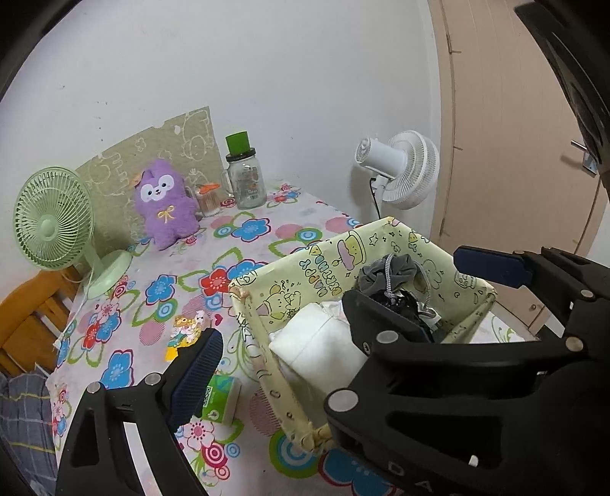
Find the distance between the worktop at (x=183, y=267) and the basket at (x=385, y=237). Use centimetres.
Roughly 36.1 centimetres

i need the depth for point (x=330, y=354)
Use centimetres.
Roughly 19.1 centimetres

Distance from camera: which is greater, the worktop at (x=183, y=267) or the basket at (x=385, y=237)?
The worktop

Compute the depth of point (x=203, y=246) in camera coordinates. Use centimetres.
Roughly 45.0 centimetres

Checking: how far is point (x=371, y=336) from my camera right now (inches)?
Roughly 3.4 inches

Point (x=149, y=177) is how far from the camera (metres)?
Roughly 0.449 metres

